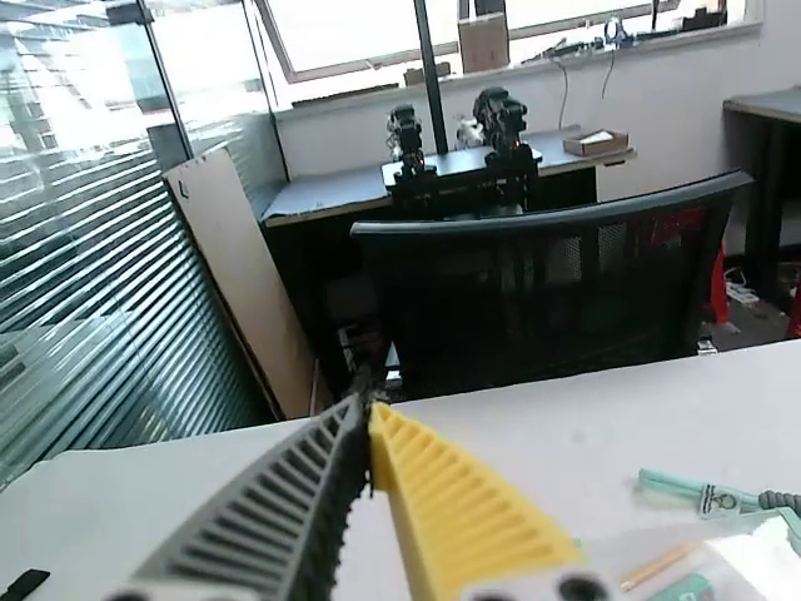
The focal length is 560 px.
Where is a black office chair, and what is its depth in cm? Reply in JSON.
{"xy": [551, 294], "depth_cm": 75.2}
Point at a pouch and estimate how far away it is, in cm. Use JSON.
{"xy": [720, 551], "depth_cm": 42.3}
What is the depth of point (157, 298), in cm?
109.3
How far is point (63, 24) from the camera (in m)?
0.939
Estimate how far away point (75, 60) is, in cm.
95.5
